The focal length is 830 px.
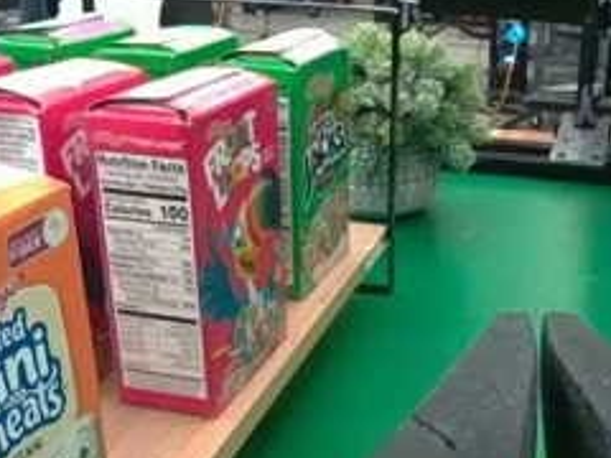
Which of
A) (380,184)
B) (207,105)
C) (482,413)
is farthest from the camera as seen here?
(380,184)

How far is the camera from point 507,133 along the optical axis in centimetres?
82.5

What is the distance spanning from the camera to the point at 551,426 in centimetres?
9.1

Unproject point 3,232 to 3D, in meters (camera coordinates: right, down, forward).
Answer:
(-0.068, 0.001, 0.207)

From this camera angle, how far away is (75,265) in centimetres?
23.3

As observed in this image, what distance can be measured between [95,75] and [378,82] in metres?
0.282

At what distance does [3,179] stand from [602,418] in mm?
186

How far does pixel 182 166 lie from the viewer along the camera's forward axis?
0.292m

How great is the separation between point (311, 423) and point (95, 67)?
0.187 m

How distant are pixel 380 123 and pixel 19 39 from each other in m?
0.245

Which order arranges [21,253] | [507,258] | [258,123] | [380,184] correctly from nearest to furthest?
1. [21,253]
2. [258,123]
3. [507,258]
4. [380,184]

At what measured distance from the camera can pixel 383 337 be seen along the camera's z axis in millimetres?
477

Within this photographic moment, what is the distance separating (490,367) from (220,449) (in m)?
0.245

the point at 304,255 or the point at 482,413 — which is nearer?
the point at 482,413

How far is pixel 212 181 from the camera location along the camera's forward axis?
0.308 metres

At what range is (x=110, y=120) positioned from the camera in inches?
11.71

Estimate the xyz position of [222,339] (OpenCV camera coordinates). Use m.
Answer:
(-0.030, 0.042, 0.327)

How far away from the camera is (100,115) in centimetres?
29.9

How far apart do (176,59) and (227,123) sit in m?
0.110

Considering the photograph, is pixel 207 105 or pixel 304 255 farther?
pixel 304 255

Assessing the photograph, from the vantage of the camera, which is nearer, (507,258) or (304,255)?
(304,255)

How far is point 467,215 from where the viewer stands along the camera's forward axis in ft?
2.135

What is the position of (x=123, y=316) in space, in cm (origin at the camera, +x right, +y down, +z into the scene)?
(-6.5, 3.2, 32.5)
